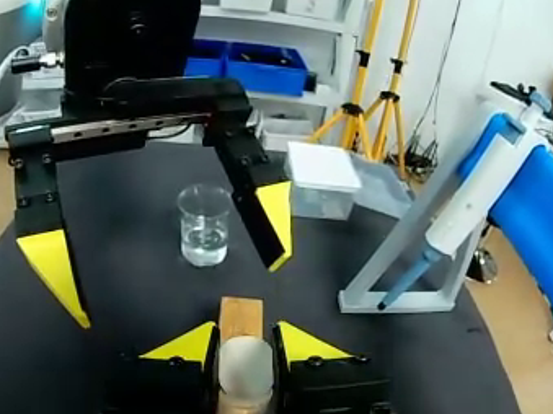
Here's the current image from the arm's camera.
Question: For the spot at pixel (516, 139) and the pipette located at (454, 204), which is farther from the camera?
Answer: The pipette located at (454, 204).

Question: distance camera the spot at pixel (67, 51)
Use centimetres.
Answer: 13.0 centimetres.

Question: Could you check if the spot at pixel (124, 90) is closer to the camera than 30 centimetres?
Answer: Yes.

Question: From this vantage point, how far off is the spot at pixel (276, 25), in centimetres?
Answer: 202.1 centimetres.

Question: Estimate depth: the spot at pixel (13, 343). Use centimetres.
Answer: 26.8 centimetres.

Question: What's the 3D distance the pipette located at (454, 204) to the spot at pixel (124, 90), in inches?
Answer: 9.2 inches.

